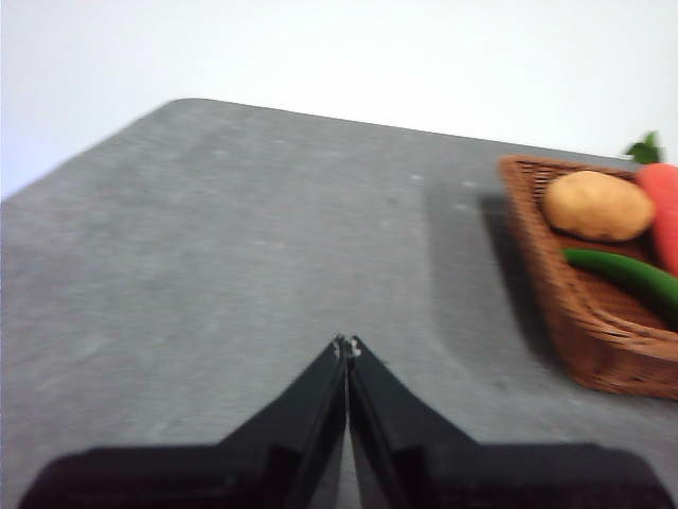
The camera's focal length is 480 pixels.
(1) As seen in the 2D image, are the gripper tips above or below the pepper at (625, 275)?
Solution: below
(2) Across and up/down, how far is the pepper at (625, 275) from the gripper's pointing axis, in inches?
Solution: right by 8.7in, down by 3.0in
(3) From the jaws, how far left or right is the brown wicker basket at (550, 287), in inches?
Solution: right by 5.1in
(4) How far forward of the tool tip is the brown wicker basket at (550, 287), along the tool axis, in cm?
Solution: 16.4cm
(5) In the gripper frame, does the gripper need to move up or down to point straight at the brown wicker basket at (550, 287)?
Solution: down
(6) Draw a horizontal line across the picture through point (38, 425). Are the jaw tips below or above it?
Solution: above
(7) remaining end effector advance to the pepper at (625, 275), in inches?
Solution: 9.3in
